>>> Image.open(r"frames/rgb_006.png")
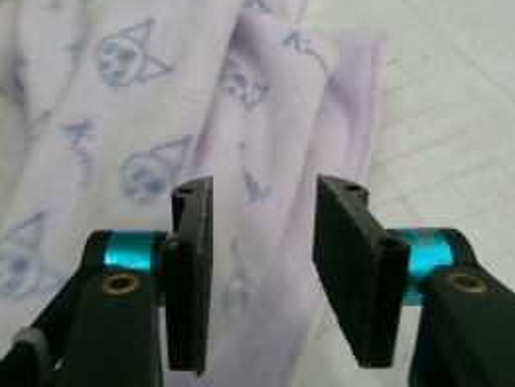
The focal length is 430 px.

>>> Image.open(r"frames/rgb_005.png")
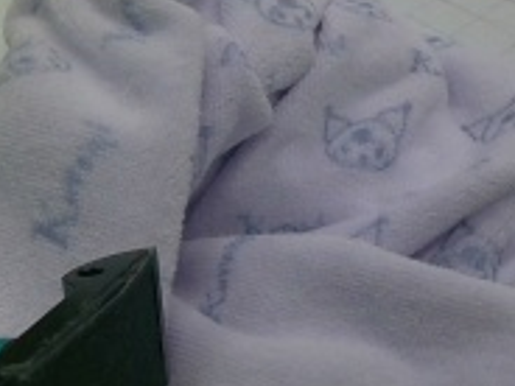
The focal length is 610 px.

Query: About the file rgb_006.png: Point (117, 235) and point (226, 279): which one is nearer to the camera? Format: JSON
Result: {"value": "point (117, 235)"}
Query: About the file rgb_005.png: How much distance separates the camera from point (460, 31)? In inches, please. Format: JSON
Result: {"value_in": 10.1}
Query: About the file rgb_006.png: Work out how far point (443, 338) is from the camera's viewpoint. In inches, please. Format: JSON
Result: {"value_in": 2.6}
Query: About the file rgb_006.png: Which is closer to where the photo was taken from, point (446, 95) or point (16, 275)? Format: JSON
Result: {"value": "point (16, 275)"}
